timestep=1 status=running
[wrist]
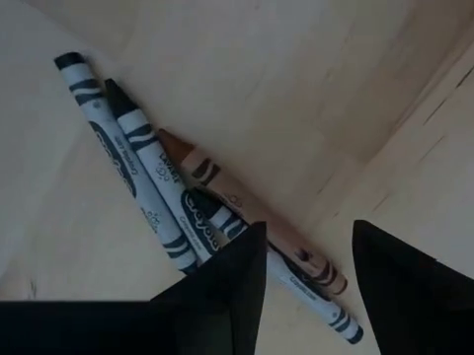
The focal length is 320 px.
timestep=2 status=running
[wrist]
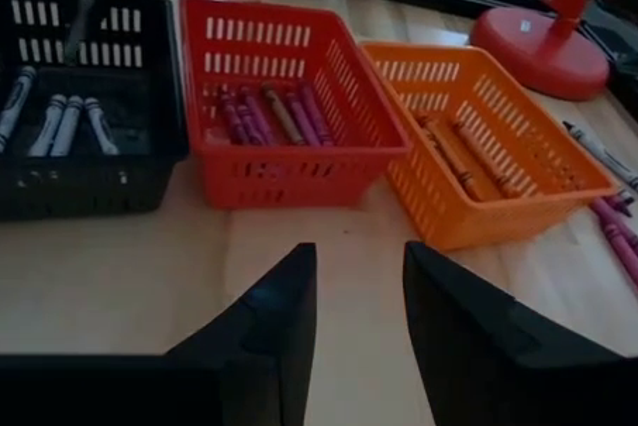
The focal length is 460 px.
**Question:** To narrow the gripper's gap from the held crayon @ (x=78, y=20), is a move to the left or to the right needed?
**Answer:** left

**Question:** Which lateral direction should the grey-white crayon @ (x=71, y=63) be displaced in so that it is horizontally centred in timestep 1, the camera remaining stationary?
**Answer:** right

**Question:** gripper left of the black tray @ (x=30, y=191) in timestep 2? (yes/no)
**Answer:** no

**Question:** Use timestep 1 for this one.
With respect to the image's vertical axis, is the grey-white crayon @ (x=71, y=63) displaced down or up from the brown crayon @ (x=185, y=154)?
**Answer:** up

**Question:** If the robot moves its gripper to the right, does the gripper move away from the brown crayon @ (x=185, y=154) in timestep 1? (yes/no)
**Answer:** yes

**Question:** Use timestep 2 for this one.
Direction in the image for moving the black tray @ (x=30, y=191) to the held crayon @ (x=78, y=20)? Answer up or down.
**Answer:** up

